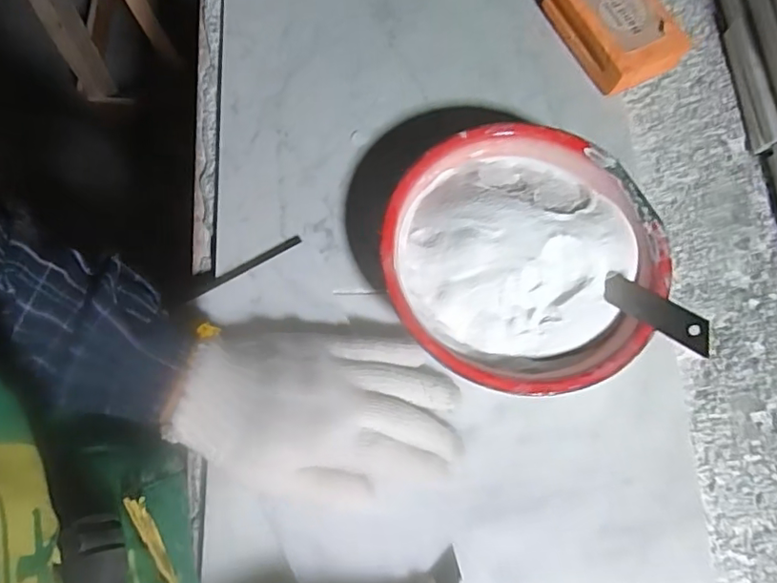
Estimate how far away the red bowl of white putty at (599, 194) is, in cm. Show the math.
Opposite edges: (379, 258), (672, 260)
Actual span ≈ 18.9 cm
Apparent span = √((672 − 379)² + (260 − 258)²) = 293 px
Focal length ≈ 560 px
Depth = focal length × actual span ÷ apparent span = 560 × 18.9 ÷ 293 = 36.1 cm
